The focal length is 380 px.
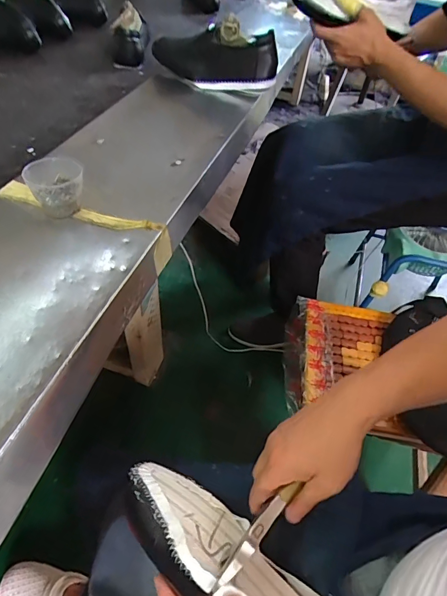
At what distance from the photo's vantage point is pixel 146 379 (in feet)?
3.298

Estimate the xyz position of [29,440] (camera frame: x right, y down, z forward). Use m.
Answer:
(-0.157, 0.115, 0.309)

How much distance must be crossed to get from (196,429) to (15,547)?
461mm

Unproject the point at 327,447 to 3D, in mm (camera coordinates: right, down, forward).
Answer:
(95, 137, 349)

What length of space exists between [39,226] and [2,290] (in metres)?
0.098

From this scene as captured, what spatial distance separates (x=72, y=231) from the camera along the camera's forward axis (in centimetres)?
45.2

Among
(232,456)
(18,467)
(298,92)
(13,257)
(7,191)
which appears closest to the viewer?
(18,467)

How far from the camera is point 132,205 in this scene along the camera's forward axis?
51.9 centimetres

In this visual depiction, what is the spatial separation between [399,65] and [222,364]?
2.630 feet

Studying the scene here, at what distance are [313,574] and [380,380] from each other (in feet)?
0.633

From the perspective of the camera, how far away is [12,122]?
687 millimetres

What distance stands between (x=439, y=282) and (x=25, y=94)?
1.287 meters

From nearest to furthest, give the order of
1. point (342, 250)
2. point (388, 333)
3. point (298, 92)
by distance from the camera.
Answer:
1. point (388, 333)
2. point (342, 250)
3. point (298, 92)

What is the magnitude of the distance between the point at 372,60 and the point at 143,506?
804 mm

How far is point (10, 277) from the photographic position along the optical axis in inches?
15.63

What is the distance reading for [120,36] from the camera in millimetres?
845

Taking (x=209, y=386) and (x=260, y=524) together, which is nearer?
(x=260, y=524)

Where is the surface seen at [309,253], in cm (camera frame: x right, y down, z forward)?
(21.3, -11.0, 94.3)

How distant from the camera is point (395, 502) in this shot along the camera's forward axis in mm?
427

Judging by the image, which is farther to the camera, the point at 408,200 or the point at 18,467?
the point at 408,200

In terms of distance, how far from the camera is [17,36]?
88.8 cm

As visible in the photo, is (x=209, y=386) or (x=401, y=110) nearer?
(x=401, y=110)

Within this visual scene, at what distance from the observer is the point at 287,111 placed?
2.052m
